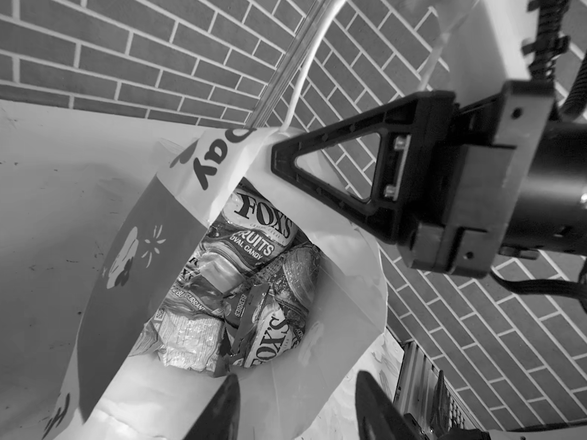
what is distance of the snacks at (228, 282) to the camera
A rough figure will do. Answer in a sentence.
In camera coordinates, the snacks at (228, 282) have a depth of 0.23 metres.

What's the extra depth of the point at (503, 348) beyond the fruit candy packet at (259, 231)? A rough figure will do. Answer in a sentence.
The depth of the point at (503, 348) minus the depth of the fruit candy packet at (259, 231) comes out to 0.32 metres.

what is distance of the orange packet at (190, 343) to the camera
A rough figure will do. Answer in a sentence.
From the lens, the orange packet at (190, 343) is about 0.24 metres away.

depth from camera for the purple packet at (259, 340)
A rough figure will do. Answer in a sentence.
The purple packet at (259, 340) appears at a camera distance of 0.22 metres.

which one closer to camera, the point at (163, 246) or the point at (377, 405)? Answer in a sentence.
When the point at (163, 246) and the point at (377, 405) are compared by distance to the camera, the closer is the point at (377, 405).

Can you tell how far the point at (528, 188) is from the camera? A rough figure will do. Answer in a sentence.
From where the picture was taken, the point at (528, 188) is about 0.10 metres away.

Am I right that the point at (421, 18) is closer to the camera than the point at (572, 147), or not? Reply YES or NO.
NO

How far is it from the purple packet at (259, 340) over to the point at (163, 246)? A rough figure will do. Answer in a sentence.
A string stretched from the purple packet at (259, 340) to the point at (163, 246) would measure 0.13 metres.

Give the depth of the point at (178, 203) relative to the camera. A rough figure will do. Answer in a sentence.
The point at (178, 203) has a depth from the camera of 0.14 metres.

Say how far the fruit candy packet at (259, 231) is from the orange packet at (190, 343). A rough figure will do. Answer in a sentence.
Measured point to point, the fruit candy packet at (259, 231) and the orange packet at (190, 343) are 0.13 metres apart.

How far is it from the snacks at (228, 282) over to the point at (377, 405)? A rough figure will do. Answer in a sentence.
Measured in 3D, the distance from the snacks at (228, 282) to the point at (377, 405) is 0.18 metres.

